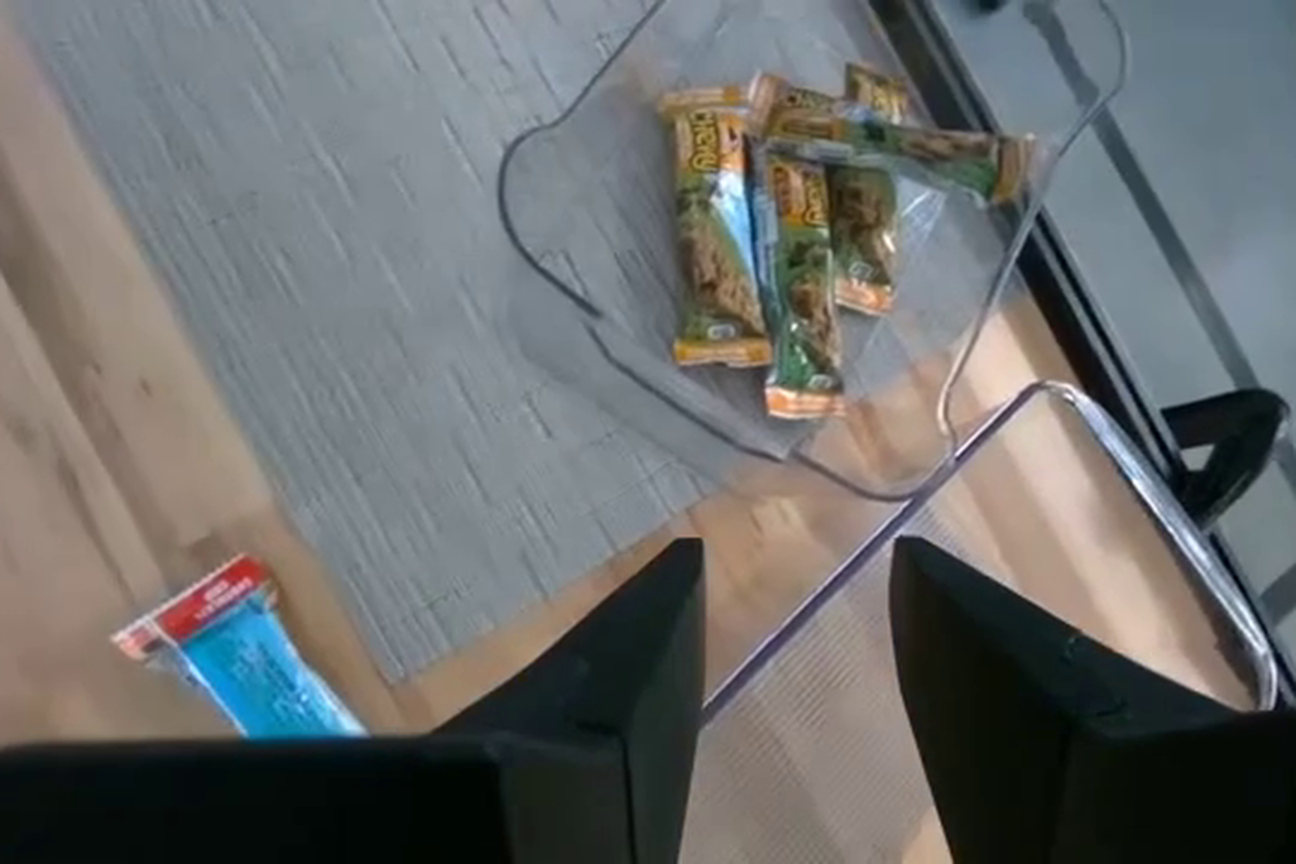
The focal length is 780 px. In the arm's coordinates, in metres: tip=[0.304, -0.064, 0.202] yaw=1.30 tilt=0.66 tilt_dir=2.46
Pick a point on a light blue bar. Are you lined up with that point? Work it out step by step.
Light blue bar: at (246, 649)
Spot straight below the gripper: (584, 605)
Error right in the image ≈ -0.113 m
Error up in the image ≈ -0.016 m
Image right, in the arm's axes = (cos(yaw), sin(yaw)) = (cos(1.30), sin(1.30)) = (0.267, 0.964)
Image up, in the arm's axes = (-sin(yaw), cos(yaw)) = (-0.964, 0.267)
Move = error right × image right + error up × image up = -0.113 × (0.267, 0.964) + (-0.016) × (-0.964, 0.267) = (-0.015, -0.113) m
Target = tip + move = (0.304, -0.064) + (-0.015, -0.113) = (0.289, -0.177) m
Length of the move = √((-0.015)² + (-0.113)²) = 0.114 m
Lined up (within 0.02 m)? 0.114 ≥ 0.02, so no
